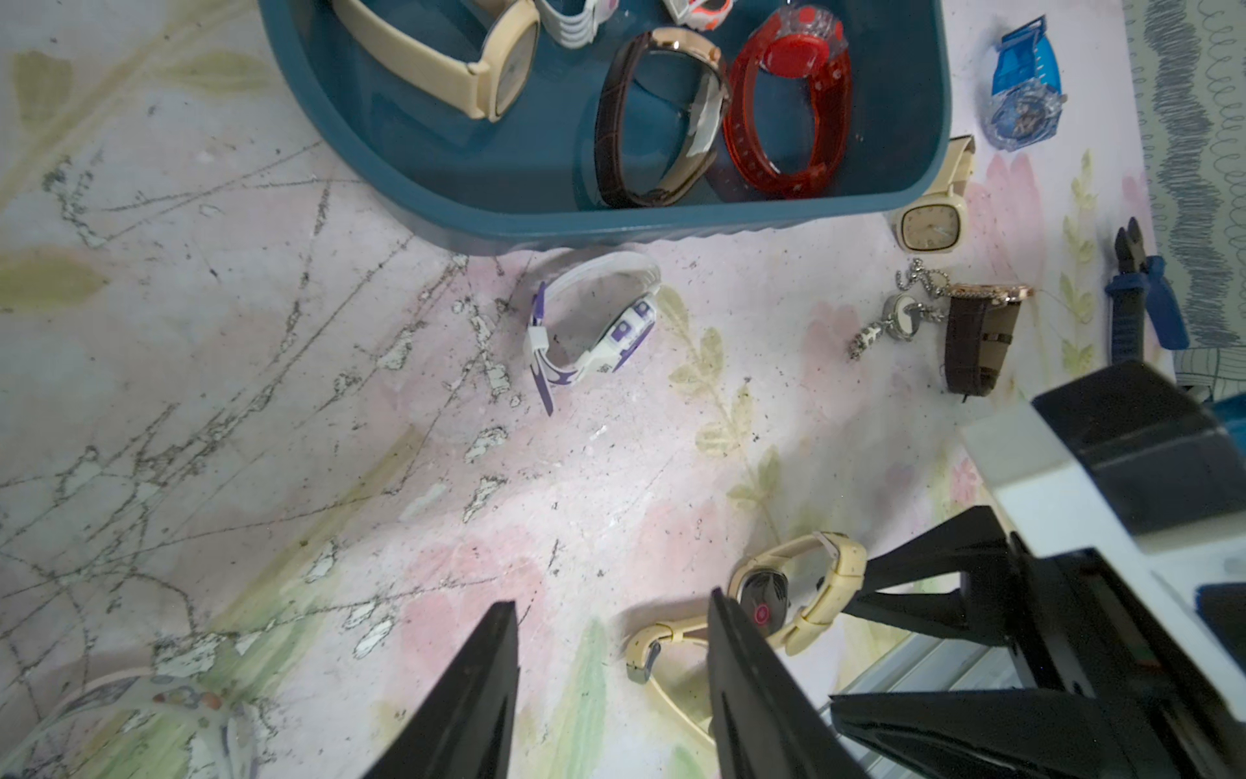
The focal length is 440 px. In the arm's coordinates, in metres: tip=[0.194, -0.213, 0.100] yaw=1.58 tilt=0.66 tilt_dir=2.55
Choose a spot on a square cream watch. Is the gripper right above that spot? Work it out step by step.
Square cream watch: at (932, 222)
Spot straight below the gripper: (525, 526)
Offset right in the picture ~ 0.232 m
Offset up in the picture ~ 0.145 m
Picture right, in the arm's axes = (cos(yaw), sin(yaw)) = (cos(1.58), sin(1.58)) = (-0.009, 1.000)
Picture up, in the arm's axes = (-sin(yaw), cos(yaw)) = (-1.000, -0.009)
Move = offset right * picture right + offset up * picture up = 0.232 * (-0.009, 1.000) + 0.145 * (-1.000, -0.009) = (-0.147, 0.231) m
New position = tip + move = (0.194, -0.213) + (-0.147, 0.231) = (0.047, 0.018) m
Distance to move = sqrt((-0.147)**2 + 0.231**2) = 0.274 m
Lined up (within 0.02 m)? 0.274 >= 0.02, so no
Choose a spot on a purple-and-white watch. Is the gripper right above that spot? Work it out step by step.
Purple-and-white watch: at (625, 333)
Spot straight below the gripper: (525, 526)
Offset right in the picture ~ 0.030 m
Offset up in the picture ~ 0.070 m
Picture right, in the arm's axes = (cos(yaw), sin(yaw)) = (cos(1.58), sin(1.58)) = (-0.009, 1.000)
Picture up, in the arm's axes = (-sin(yaw), cos(yaw)) = (-1.000, -0.009)
Move = offset right * picture right + offset up * picture up = 0.030 * (-0.009, 1.000) + 0.070 * (-1.000, -0.009) = (-0.070, 0.029) m
New position = tip + move = (0.194, -0.213) + (-0.070, 0.029) = (0.124, -0.184) m
Distance to move = sqrt((-0.070)**2 + 0.029**2) = 0.076 m
Lined up (within 0.02 m)? 0.076 >= 0.02, so no
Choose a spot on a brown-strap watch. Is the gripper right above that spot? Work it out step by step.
Brown-strap watch: at (668, 39)
Spot straight below the gripper: (525, 526)
Offset right in the picture ~ 0.043 m
Offset up in the picture ~ 0.173 m
Picture right, in the arm's axes = (cos(yaw), sin(yaw)) = (cos(1.58), sin(1.58)) = (-0.009, 1.000)
Picture up, in the arm's axes = (-sin(yaw), cos(yaw)) = (-1.000, -0.009)
Move = offset right * picture right + offset up * picture up = 0.043 * (-0.009, 1.000) + 0.173 * (-1.000, -0.009) = (-0.173, 0.041) m
New position = tip + move = (0.194, -0.213) + (-0.173, 0.041) = (0.021, -0.172) m
Distance to move = sqrt((-0.173)**2 + 0.041**2) = 0.178 m
Lined up (within 0.02 m)? 0.178 >= 0.02, so no
